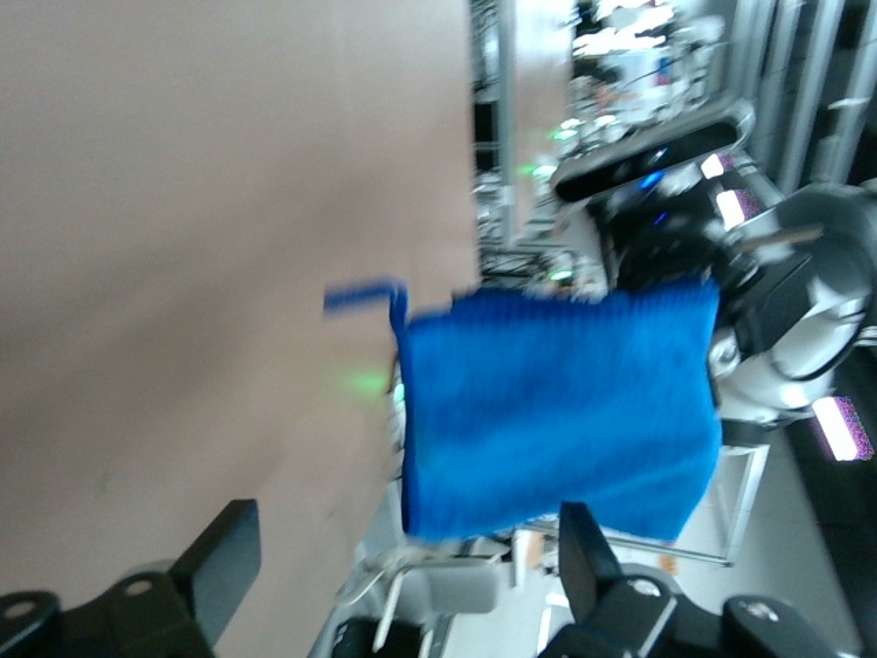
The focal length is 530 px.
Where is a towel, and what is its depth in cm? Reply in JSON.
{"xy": [561, 420], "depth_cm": 21.1}
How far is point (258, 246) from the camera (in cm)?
65.3
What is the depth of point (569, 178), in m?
0.316
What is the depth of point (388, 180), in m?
1.016
